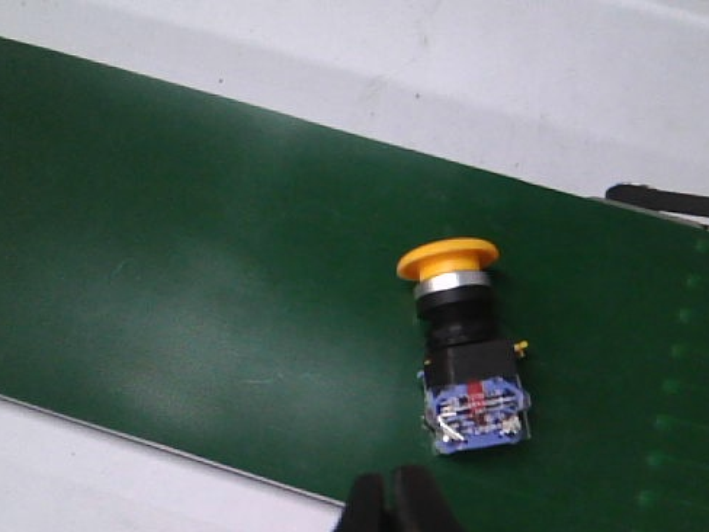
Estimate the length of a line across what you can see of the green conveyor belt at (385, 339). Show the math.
True size ≈ 14.1 cm
Opposite edges: (341, 496), (438, 159)
Size in pixels = √((438 − 341)² + (496 − 159)²) = 351 px
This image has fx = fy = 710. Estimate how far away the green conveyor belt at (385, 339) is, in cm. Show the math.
Distance = focal length × true size / size in pixels = 710 × 14.1 / 351 = 28.5 cm
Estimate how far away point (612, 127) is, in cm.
37.9
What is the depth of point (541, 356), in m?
0.276
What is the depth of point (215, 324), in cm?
28.0
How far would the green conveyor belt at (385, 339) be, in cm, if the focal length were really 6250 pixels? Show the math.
Distance = focal length × true size / size in pixels = 6250 × 14.1 / 351 = 251.1 cm
